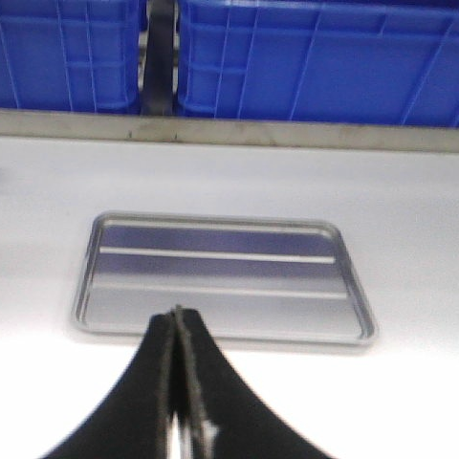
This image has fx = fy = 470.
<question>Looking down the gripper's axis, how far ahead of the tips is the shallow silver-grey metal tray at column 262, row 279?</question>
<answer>It's 26.8 centimetres.</answer>
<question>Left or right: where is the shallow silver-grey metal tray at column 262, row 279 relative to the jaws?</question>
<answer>Right, no doubt.</answer>
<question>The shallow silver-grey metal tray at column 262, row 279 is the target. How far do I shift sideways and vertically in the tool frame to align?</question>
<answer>Shift 7.8 centimetres to the right and 12.2 centimetres down.</answer>
